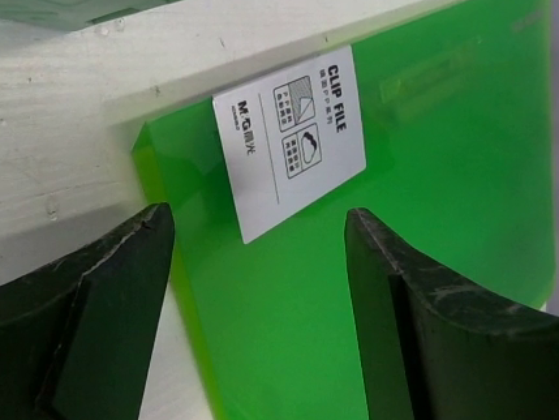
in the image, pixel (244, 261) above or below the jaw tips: Below.
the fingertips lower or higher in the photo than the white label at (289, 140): Lower.
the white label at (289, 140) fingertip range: 4.4 cm.
